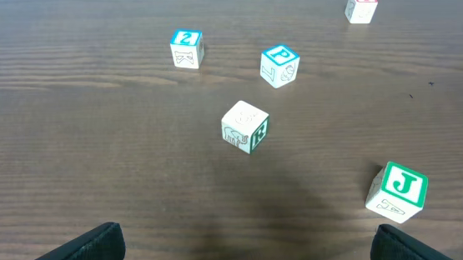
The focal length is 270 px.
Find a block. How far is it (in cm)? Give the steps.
Pixel: (398, 190)
Endpoints: (388, 217), (408, 169)
Span in pixels = √((408 - 388)² + (217 - 169)²) = 52 px
Physical span ≈ 4.0 cm
Depth = focal length × physical span / span in pixels = 270 × 4.0 / 52 = 20.8 cm
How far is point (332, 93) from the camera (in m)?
0.294
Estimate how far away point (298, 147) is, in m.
0.251
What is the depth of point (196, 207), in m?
0.214
